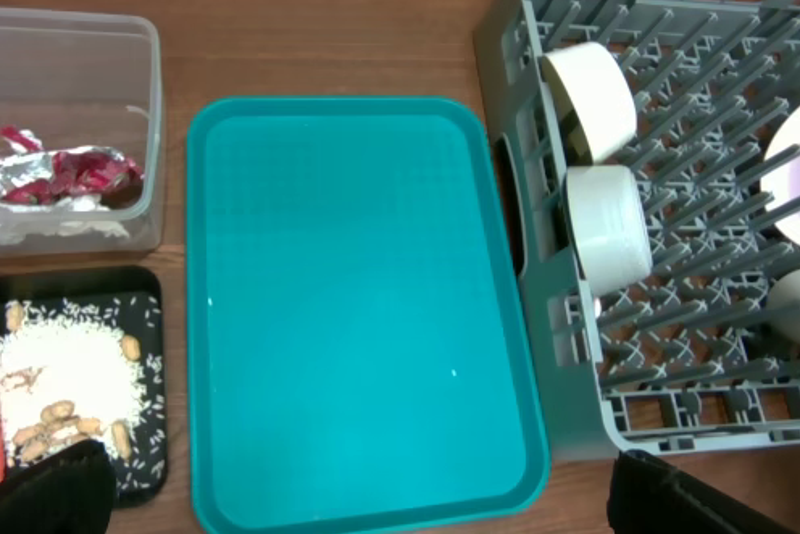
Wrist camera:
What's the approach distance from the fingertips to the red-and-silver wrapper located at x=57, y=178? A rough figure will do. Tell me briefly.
Roughly 34 cm ahead of the tips.
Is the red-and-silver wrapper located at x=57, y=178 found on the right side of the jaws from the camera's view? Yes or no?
No
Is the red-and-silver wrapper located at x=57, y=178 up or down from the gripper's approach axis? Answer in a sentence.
The gripper should go down.
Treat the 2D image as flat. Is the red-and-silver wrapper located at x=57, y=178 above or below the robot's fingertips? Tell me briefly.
The red-and-silver wrapper located at x=57, y=178 appears above the robot's fingertips in the 2D image.
